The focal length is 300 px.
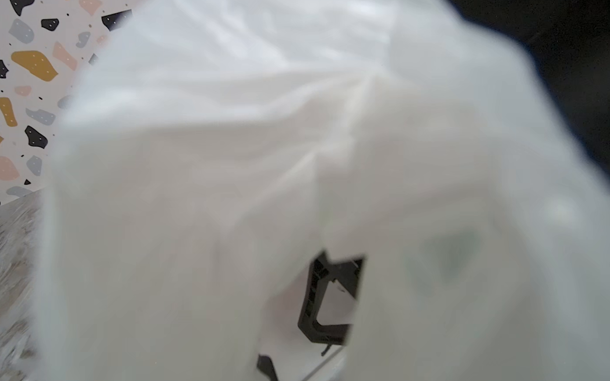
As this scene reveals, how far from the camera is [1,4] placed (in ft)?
1.30

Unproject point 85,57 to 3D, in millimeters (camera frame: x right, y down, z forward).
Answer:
(-394, -223, 482)

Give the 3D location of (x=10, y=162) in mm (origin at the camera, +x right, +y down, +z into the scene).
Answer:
(-568, -52, 487)

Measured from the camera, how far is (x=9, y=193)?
0.51 meters

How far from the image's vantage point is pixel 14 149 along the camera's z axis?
48.2cm

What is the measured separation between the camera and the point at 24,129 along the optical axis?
1.565 feet

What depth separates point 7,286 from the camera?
33.9 centimetres

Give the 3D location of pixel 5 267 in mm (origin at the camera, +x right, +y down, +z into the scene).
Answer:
(-441, 105, 365)

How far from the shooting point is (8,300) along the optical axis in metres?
0.32

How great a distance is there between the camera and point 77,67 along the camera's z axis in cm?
48.2

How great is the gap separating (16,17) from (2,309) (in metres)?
0.42

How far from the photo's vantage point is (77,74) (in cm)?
48.6

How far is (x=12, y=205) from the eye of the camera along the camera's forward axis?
18.86 inches
